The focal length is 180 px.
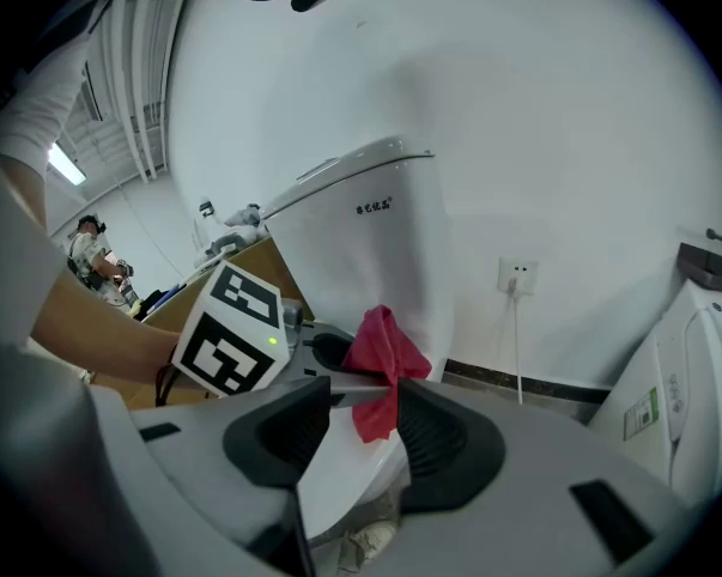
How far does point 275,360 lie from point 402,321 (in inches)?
8.60

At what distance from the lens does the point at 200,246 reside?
40.10 inches

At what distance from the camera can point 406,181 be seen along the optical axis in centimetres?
16.8

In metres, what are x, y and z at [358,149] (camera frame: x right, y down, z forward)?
(-0.002, -0.153, 0.169)

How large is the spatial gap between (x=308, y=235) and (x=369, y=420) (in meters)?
0.289

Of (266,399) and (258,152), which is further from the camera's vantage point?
(258,152)

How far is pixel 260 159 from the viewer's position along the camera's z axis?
1.888ft

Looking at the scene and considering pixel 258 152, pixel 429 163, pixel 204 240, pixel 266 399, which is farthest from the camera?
pixel 204 240

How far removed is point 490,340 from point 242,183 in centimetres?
123.7

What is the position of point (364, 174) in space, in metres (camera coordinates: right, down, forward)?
(0.004, -0.127, 0.180)

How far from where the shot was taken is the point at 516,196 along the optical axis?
0.816 feet

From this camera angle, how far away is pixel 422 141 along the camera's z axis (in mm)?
173

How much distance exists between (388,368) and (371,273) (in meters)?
0.141

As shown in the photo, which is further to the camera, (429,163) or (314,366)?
(429,163)

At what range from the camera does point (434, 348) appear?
292mm

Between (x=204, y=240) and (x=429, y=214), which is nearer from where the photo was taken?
(x=429, y=214)

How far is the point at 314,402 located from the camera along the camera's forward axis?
8.9 centimetres

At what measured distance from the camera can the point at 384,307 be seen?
0.204m

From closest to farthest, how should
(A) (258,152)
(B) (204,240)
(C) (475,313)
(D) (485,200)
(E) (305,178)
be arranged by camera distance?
(E) (305,178), (D) (485,200), (C) (475,313), (A) (258,152), (B) (204,240)

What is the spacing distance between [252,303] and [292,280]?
1.548 ft

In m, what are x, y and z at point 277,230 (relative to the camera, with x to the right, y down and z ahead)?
(-0.181, -0.125, 0.359)

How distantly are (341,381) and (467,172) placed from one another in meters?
0.394

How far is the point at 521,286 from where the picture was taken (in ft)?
1.048
